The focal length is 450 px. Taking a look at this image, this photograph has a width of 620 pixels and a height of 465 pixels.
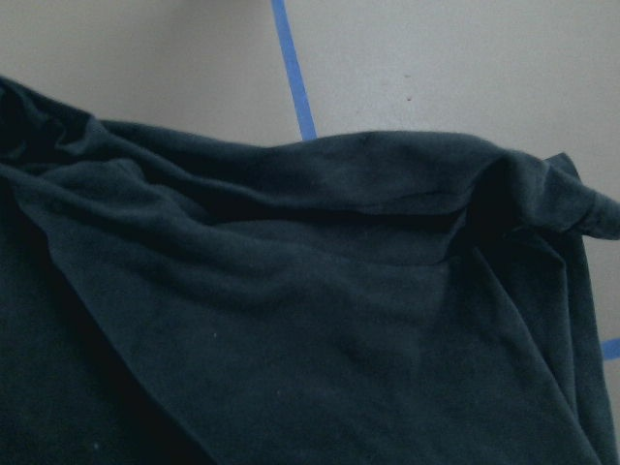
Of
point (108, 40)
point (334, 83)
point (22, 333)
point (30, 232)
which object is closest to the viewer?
point (22, 333)

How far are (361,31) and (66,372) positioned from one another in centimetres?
29.7

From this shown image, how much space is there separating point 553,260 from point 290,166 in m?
0.145

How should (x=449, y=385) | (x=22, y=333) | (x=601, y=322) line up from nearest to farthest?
1. (x=22, y=333)
2. (x=449, y=385)
3. (x=601, y=322)

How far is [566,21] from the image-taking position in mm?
338

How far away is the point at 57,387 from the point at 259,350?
0.076 m

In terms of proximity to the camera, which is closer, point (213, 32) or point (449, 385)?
point (449, 385)

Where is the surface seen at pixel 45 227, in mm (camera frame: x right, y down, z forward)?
(-115, -2, 193)

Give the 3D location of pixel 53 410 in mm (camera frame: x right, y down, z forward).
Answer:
(-95, 66, 164)

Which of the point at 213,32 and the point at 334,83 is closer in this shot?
the point at 334,83

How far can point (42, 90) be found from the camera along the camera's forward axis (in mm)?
325

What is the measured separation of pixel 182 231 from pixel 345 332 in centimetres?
8.2

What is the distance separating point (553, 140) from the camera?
0.296 meters

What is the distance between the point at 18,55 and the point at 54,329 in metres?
0.267

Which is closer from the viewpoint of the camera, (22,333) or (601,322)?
(22,333)

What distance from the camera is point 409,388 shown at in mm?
206

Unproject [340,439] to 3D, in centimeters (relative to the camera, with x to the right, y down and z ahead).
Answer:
(1.2, 8.5, 18.2)

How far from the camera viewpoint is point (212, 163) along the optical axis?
212 mm

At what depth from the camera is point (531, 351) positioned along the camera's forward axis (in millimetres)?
215

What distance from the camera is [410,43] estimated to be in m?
0.333

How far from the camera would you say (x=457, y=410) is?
0.684 feet

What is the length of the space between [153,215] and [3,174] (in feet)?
0.244

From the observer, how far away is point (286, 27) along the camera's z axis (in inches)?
13.48
